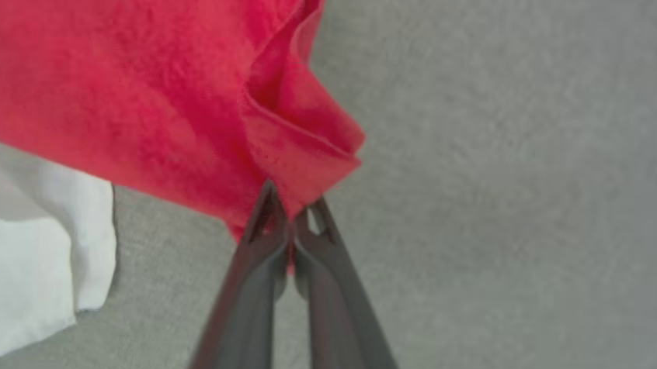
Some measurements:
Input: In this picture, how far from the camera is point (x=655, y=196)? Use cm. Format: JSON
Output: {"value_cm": 20.9}
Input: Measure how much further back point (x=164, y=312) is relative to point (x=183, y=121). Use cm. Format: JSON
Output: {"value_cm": 3.1}
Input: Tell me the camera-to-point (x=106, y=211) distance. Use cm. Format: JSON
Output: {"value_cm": 15.1}
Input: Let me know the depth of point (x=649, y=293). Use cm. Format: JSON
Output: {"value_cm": 22.6}
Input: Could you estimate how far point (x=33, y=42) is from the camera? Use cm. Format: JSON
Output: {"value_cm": 12.7}
